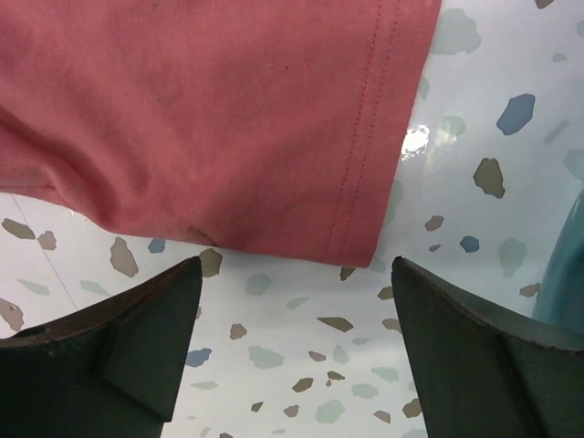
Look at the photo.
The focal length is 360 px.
### Farther one, the spot at pixel x=387, y=293 or the spot at pixel x=457, y=289?
the spot at pixel x=387, y=293

### what depth is the spot at pixel x=283, y=167 at
Give it in centimetres. No need to be exact.
about 14 cm

### In this picture, how far from the camera is the salmon-pink t-shirt located at x=219, y=128? Give it in centimetres. No need to be exact.
about 14 cm

### Find the real distance, not the image one, between the spot at pixel x=190, y=417 and the salmon-pink t-shirt located at x=219, y=128. Give it in centimetres. No need to be exact.
about 17 cm

### The spot at pixel x=315, y=68 vs the spot at pixel x=245, y=229: is the first one nearer the camera?
yep

### Which of the spot at pixel x=367, y=43 and the spot at pixel x=190, y=417 is at the greater distance from the camera?
the spot at pixel x=190, y=417

### Can you estimate how far the spot at pixel x=283, y=167 is from the spot at pixel x=245, y=229? Give it in centimetres. No need to be exact.
about 3 cm

